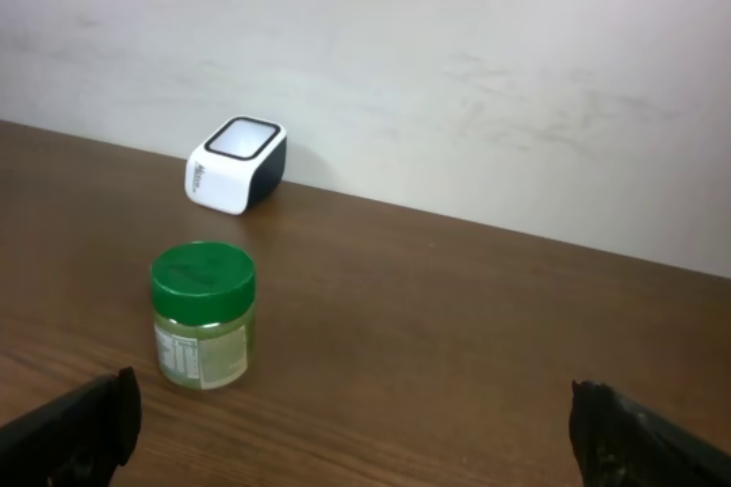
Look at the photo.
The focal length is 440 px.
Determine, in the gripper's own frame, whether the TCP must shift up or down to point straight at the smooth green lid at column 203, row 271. down
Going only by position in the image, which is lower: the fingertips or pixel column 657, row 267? the fingertips
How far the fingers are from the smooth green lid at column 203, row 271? approx. 207 mm
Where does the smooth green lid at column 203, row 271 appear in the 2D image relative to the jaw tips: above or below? above
